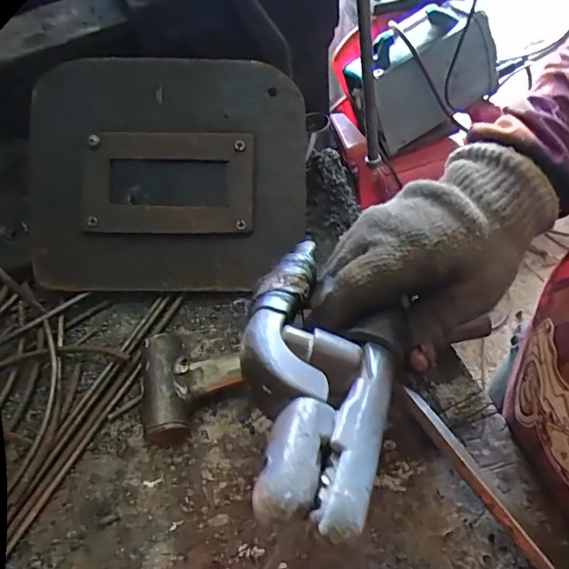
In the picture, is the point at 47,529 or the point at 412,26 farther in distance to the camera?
the point at 412,26

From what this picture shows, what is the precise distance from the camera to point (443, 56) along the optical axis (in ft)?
4.149

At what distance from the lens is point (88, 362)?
36.7 centimetres

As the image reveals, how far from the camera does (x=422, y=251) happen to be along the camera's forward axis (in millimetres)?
251

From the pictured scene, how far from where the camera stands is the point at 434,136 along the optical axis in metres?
1.383

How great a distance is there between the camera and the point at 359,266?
25.4cm

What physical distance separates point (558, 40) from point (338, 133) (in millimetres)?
1347

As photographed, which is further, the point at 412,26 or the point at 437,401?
the point at 412,26

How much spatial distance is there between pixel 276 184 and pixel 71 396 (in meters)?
0.221

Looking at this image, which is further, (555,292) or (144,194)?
(144,194)

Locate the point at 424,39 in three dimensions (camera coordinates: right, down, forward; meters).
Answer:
(0.361, -0.633, 1.237)

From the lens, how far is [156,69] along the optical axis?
0.382 m

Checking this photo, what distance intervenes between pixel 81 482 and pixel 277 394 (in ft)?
0.658

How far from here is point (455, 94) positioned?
1268mm

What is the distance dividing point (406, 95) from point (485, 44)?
23.9cm

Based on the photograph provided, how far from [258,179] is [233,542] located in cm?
25.4

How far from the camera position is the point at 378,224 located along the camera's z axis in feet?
0.880

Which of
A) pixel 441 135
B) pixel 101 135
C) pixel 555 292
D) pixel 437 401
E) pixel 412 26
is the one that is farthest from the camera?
pixel 441 135

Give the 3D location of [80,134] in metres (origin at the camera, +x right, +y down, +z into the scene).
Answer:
(-0.159, -0.116, 0.372)

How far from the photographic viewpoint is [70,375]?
0.364m

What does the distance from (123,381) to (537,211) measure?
0.969 feet

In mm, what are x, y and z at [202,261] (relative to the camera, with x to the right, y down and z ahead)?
(-65, -18, 378)

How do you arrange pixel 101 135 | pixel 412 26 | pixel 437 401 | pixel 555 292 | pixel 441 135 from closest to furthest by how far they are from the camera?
1. pixel 555 292
2. pixel 437 401
3. pixel 101 135
4. pixel 412 26
5. pixel 441 135
